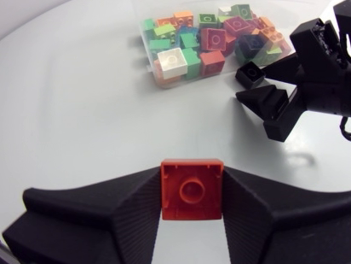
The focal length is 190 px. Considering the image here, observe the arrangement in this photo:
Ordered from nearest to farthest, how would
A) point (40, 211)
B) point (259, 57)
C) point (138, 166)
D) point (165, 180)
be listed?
point (40, 211) < point (165, 180) < point (138, 166) < point (259, 57)

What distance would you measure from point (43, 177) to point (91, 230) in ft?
0.813

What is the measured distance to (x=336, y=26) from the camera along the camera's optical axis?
1.151ft

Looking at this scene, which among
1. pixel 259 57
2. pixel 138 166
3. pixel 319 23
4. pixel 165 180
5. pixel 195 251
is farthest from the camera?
pixel 259 57

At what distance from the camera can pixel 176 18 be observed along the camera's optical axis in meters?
0.155

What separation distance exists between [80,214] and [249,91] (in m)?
0.229

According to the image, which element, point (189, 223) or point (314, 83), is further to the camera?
point (189, 223)

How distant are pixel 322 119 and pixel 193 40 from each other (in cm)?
23.5

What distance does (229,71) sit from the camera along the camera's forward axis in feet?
0.894

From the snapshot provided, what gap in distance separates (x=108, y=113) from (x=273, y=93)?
211 mm

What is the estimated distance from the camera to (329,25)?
0.125 metres

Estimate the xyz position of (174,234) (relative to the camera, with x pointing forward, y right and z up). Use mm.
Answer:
(196, -3, -115)

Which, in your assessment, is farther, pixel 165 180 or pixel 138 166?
pixel 138 166

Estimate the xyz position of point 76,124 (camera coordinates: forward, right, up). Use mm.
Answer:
(250, -142, 9)

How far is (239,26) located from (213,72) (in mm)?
86

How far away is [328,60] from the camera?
0.417 ft

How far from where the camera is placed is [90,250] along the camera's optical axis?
0.035 meters

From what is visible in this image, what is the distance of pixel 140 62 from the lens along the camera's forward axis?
288mm

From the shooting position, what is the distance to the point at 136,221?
6.0 centimetres

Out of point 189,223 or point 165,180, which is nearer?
point 165,180

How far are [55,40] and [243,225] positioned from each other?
0.457 m

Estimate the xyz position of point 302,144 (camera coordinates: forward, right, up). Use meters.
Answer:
(0.229, 0.176, -0.020)

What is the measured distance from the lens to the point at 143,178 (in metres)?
0.078
